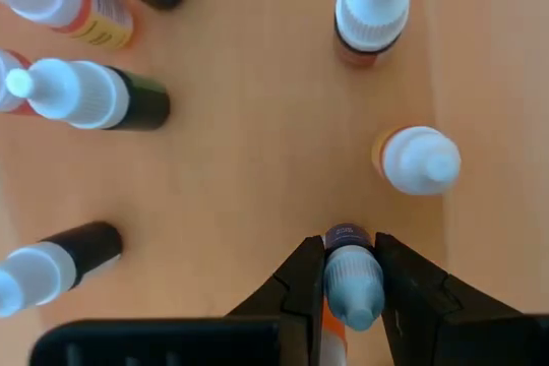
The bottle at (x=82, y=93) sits 7.8 centimeters from the camera.
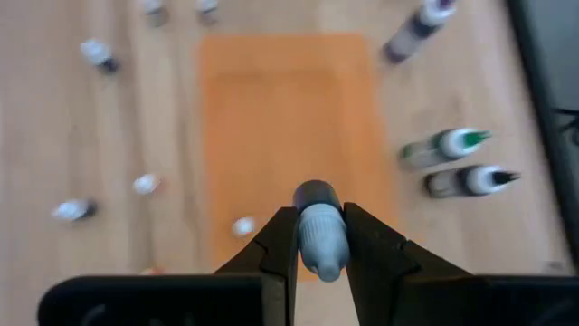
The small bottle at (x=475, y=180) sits 29.7 centimeters from the camera.
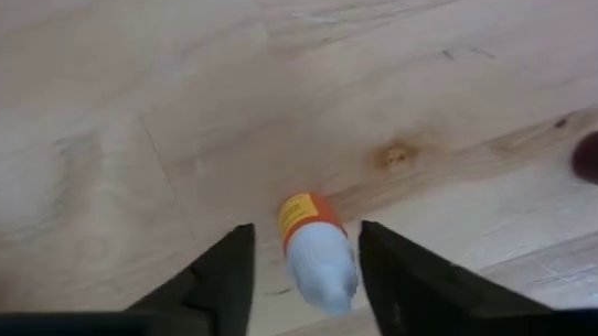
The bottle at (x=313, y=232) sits 9.8 centimeters from the camera.
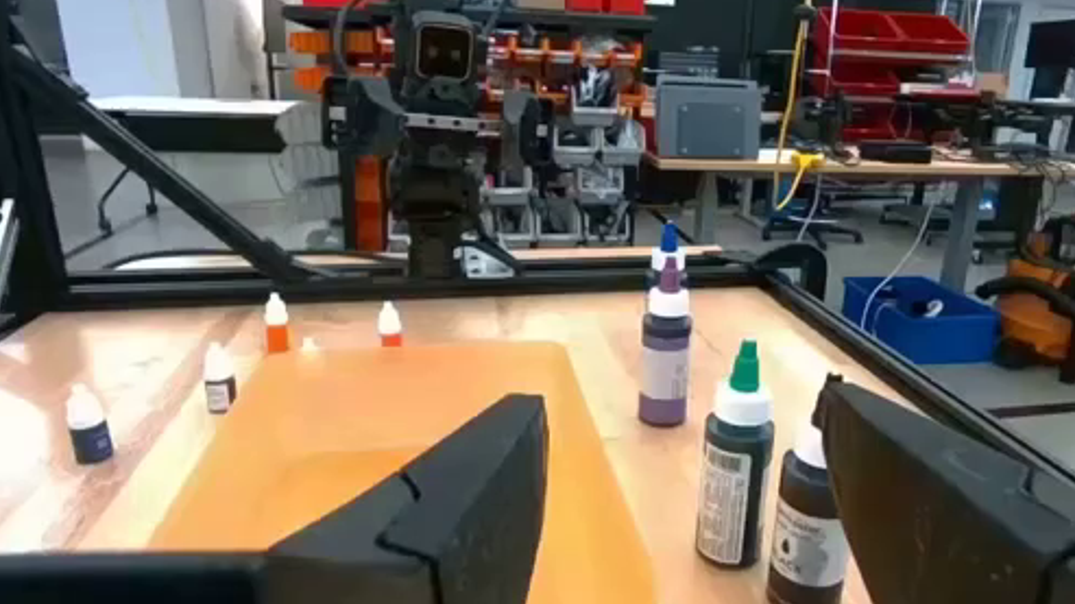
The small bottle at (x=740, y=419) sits 33.8 centimeters from the camera.
